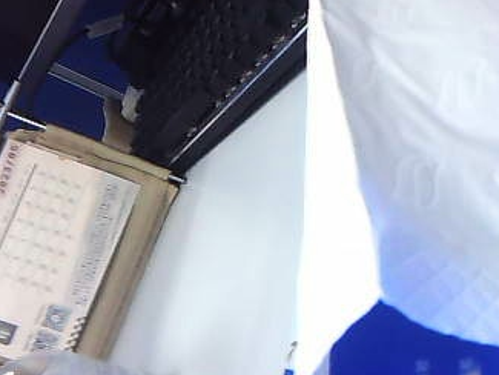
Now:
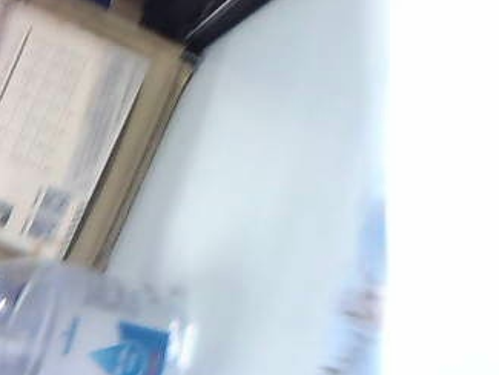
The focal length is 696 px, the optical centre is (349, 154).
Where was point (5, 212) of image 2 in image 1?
[10, 332]
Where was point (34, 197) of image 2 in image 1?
[37, 315]
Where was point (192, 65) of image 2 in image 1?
[177, 186]
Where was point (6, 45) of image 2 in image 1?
[13, 181]
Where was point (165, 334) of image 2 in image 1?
out of view
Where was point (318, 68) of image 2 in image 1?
[284, 170]
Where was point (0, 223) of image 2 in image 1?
[5, 342]
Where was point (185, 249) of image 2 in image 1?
[177, 341]
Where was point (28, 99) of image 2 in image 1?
[32, 226]
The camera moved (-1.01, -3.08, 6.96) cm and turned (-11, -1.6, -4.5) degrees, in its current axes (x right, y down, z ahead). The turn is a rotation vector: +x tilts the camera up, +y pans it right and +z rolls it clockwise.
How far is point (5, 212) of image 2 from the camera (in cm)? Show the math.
In image 1: (10, 332)
Lens distortion: small
Corrected for the turn = (10, 332) rotated by (11, 1.6, 4.5) degrees = (35, 168)
Disparity in y = 168 - 212 = -44 px
Pixels from centre = 168 - 154 = 14 px
Depth = (focal length × move down - pixels from centre × move ahead) / disparity = (696 × (-3.08) - 14 × 6.96) / (-44) = (-2143.68 - 97.44) / (-44) = -2241.12 / (-44) = 50.9 cm
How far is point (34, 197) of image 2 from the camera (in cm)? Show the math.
In image 1: (37, 315)
Lens distortion: small
Corrected for the turn = (37, 315) rotated by (11, 1.6, 4.5) degrees = (60, 154)
Disparity in y = 154 - 197 = -43 px
Pixels from centre = 154 - 154 = 0 px
Depth = (focal length × move down - pixels from centre × move ahead) / disparity = (696 × (-3.08) - 0 × 6.96) / (-43) = (-2143.68 - 0) / (-43) = -2143.68 / (-43) = 49.9 cm
